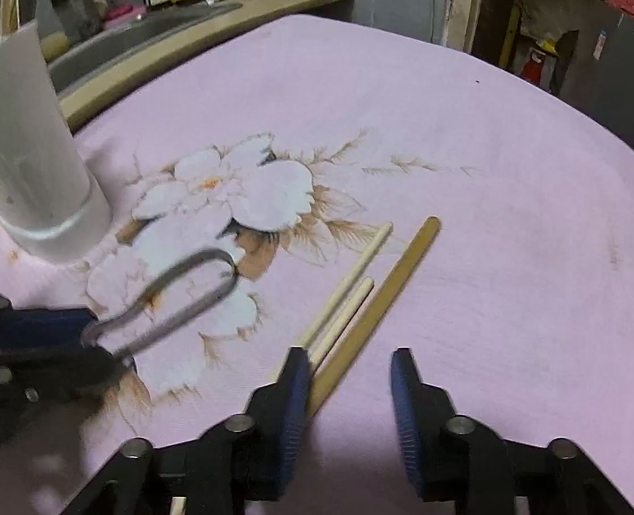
### Need the farther of the spot at pixel 162,71 and the sink seen at 151,27 from the camera. Tell me briefly.
The farther one is the sink seen at 151,27.

### Tell me the distance from the camera to the spot at pixel 222,33. Tell me briefly.
40.8 cm.

### Which object has the greater depth, the spot at pixel 199,263 or the spot at pixel 303,436? Tell me briefly.
The spot at pixel 199,263, it's more distant.

### Camera-wise, the spot at pixel 540,461 or the spot at pixel 88,195, which is closer? Tell me briefly.
The spot at pixel 540,461, I think.

### Work out how far the spot at pixel 504,170 is from the sink seen at 151,27. Tell me briefly.
Around 79.5 cm, point to point.

### Estimate, in the real 3D scene, the distance from the spot at pixel 88,195 to the spot at pixel 540,461. Tell me briefly.
Estimated: 23.4 cm.

### How far is the spot at pixel 504,170 from me, looking through this camera? Tell me briefly.
Roughly 19.3 cm from the viewpoint.

